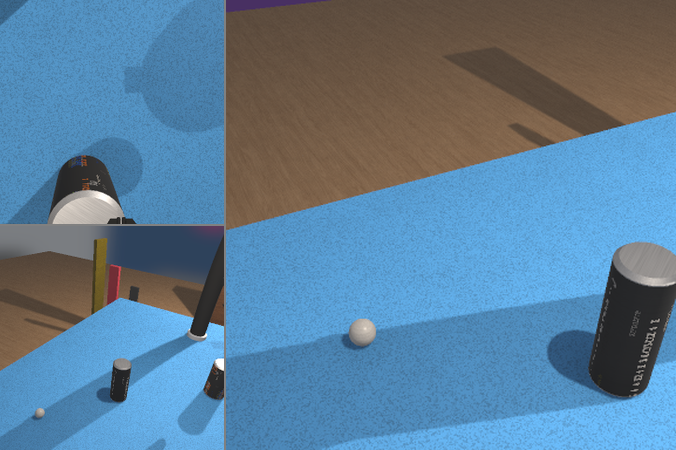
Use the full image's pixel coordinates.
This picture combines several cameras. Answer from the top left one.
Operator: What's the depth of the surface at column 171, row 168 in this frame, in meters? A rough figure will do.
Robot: 0.35 meters
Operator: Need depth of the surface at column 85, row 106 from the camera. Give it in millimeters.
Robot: 328 millimeters
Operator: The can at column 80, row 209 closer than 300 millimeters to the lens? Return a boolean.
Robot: True
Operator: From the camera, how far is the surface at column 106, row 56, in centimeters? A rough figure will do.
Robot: 33 centimeters
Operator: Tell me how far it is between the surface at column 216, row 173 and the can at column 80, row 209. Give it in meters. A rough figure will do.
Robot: 0.22 meters
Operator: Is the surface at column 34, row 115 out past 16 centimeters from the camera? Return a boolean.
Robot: True
